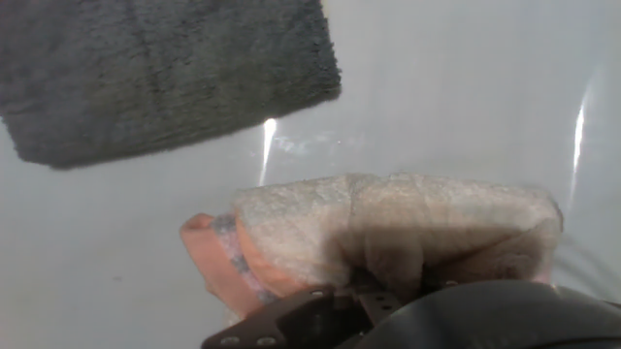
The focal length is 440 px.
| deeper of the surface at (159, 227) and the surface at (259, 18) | The surface at (159, 227). |
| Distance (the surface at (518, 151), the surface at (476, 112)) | 1.5 inches. |
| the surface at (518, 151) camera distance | 11.2 inches. |
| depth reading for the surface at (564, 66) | 11.2 inches. |
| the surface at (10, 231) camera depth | 11.0 inches. |
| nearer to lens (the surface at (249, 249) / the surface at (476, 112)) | The surface at (249, 249). |
